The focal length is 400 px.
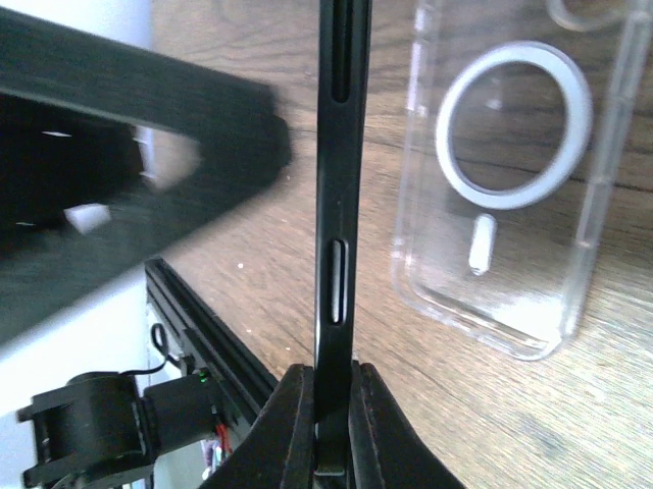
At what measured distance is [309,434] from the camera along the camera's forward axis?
2.54 inches

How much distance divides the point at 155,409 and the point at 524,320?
325 mm

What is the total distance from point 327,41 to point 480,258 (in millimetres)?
113

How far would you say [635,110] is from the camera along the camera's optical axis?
0.361ft

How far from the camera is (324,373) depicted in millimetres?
79

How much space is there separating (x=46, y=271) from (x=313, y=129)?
7.70 inches

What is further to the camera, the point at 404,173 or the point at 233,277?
the point at 233,277

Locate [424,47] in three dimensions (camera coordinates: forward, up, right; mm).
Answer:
(165, 82, 42)

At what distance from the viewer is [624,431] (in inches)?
4.72

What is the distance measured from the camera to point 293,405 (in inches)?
2.74

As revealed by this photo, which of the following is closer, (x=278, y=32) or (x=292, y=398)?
(x=292, y=398)

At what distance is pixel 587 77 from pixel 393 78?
8.2 cm

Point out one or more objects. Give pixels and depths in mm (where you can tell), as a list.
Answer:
- clear case (510, 173)
- phone (337, 204): 71 mm
- table (236, 52): 304 mm

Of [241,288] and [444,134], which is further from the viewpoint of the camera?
[241,288]

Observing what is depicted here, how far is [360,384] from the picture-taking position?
79mm

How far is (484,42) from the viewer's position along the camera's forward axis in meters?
0.144

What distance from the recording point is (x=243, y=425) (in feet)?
1.095

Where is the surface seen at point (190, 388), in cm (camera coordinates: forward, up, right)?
(37.4, -13.6, -12.7)
